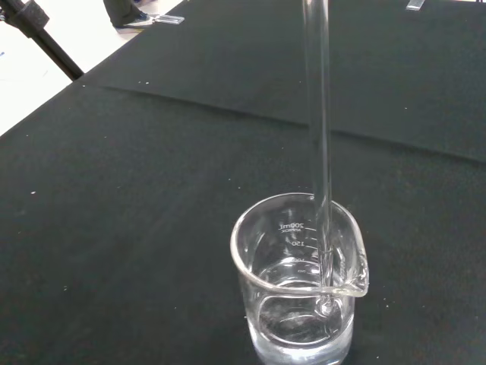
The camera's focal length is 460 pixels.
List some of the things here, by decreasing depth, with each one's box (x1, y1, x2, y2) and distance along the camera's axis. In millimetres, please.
black metal stand: [0, 0, 84, 81]; 553 mm
glass stirring rod: [302, 0, 333, 287]; 476 mm
clear glass beaker: [231, 193, 368, 365]; 263 mm

